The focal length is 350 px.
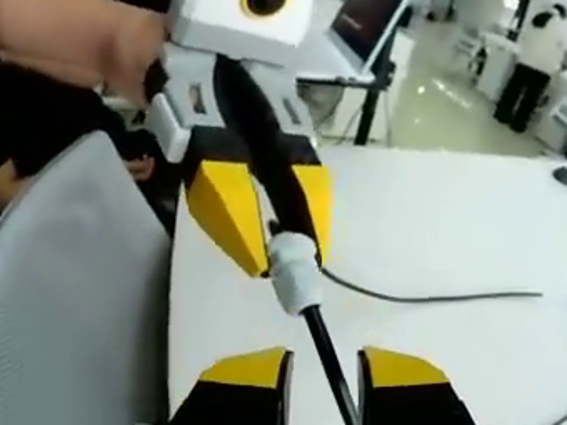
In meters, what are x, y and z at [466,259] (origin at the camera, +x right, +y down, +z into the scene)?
(0.278, 0.077, 0.488)

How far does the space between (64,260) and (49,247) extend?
2.1cm

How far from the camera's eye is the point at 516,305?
0.421m

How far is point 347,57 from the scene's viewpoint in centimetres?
67.4

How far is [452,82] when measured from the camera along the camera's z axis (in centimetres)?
392.1

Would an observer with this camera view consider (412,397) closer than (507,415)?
Yes

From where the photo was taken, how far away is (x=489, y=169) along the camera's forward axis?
0.725 m

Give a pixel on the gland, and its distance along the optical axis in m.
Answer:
(296,267), 0.137 m

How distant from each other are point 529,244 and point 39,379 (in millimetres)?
723

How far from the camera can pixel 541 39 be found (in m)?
2.349

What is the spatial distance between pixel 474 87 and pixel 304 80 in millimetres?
4310

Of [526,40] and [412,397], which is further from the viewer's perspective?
[526,40]

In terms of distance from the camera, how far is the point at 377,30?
0.573 m

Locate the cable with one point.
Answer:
[337,390]

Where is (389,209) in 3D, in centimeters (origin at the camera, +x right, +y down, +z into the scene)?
(17.3, -0.4, 56.0)

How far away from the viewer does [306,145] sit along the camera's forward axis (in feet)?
0.588

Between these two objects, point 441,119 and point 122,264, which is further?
point 441,119

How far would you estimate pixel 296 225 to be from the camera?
0.523ft

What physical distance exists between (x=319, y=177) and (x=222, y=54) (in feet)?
0.311
